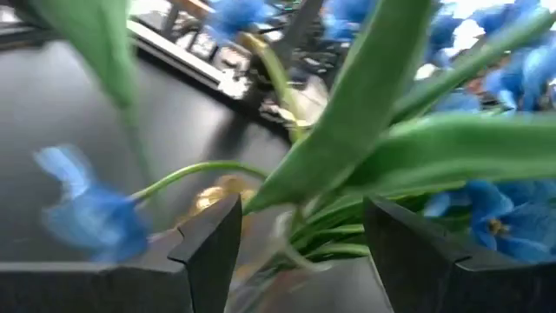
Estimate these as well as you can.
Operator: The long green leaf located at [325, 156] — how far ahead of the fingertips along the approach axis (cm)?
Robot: 1.7 cm
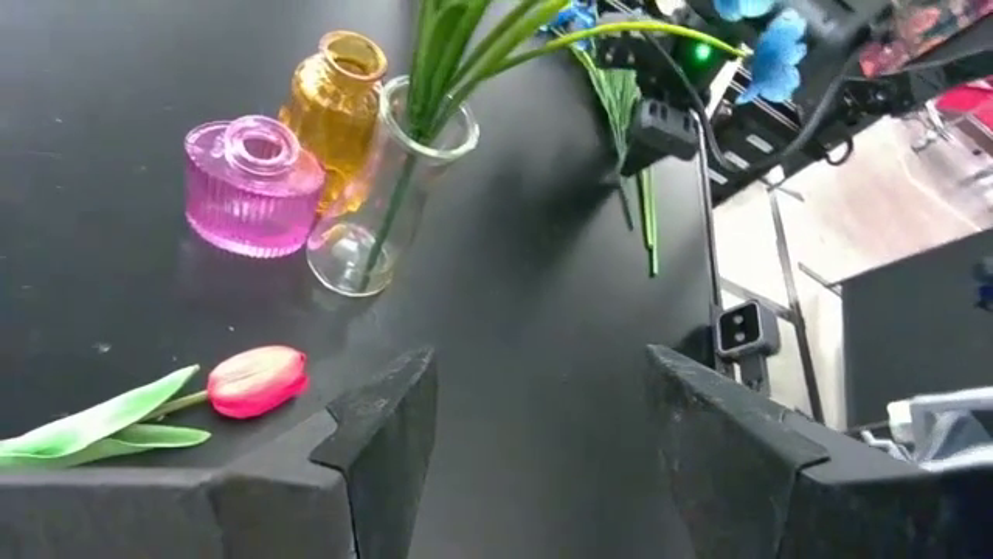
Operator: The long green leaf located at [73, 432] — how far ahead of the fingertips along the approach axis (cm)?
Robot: 8.9 cm
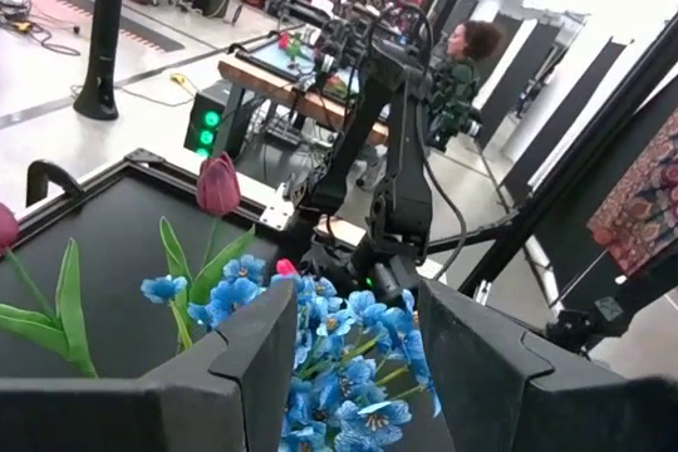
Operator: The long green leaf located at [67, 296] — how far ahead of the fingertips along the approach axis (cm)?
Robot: 16.6 cm
